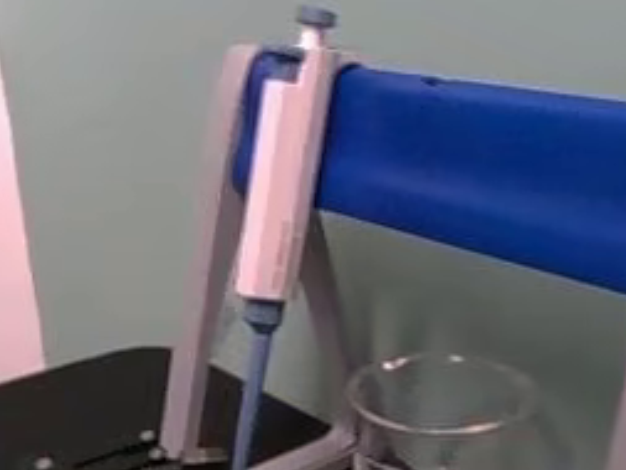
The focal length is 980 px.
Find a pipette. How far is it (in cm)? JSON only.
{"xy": [288, 152], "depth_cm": 44.9}
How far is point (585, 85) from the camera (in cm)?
46.6
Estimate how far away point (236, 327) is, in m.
0.75
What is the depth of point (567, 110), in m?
0.37
